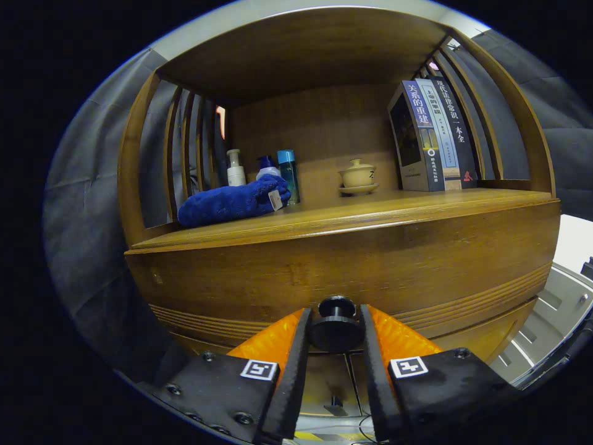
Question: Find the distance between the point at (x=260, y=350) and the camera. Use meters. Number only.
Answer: 0.082

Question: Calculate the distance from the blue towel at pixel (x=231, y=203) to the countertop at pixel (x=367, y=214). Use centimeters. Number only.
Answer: 21.0

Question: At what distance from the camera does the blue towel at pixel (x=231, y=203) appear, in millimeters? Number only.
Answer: 289

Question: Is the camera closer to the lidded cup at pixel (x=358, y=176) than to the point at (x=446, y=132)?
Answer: no

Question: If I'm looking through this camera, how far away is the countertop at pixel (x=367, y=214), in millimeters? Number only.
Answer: 145

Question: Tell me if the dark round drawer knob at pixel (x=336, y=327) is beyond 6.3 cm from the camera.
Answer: yes

